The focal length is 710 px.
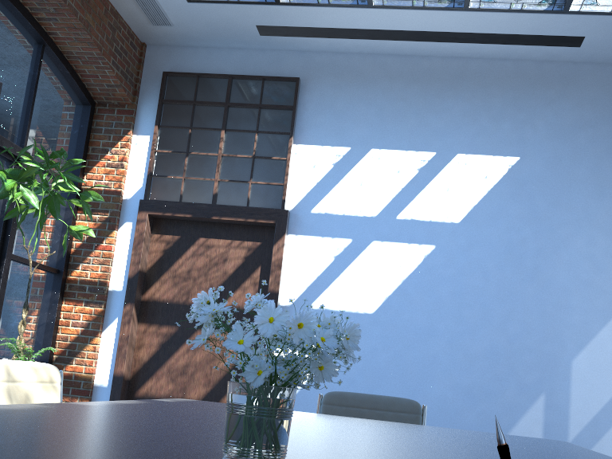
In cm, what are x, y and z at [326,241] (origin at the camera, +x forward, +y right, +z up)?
(631, 18, -10)

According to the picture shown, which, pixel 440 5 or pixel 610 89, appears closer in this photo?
pixel 440 5

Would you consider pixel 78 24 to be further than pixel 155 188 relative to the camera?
No

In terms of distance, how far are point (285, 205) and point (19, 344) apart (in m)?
2.57

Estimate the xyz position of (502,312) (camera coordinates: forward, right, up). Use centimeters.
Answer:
(595, 167, -71)

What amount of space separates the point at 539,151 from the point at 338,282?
6.93ft

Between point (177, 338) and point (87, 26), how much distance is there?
2753 millimetres

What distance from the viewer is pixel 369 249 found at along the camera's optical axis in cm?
624

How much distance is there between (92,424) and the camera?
5.41ft

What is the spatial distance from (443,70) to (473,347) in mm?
2533

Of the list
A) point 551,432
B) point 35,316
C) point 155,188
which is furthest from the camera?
point 155,188

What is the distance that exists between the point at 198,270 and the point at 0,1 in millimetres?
2680

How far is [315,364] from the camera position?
3.84ft

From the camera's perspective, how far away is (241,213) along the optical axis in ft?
21.0

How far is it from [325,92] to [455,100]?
1195 mm

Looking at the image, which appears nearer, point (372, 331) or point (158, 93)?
point (372, 331)

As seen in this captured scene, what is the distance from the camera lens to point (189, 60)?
6914 millimetres

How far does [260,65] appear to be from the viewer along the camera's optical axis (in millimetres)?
6791

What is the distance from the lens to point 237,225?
21.4ft

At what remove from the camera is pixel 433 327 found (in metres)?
6.00

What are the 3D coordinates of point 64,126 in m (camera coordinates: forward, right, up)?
(6.50, -2.19, 0.93)

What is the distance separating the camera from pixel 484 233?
20.1 feet

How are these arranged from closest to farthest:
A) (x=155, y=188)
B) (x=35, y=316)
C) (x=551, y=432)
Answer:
(x=551, y=432), (x=35, y=316), (x=155, y=188)
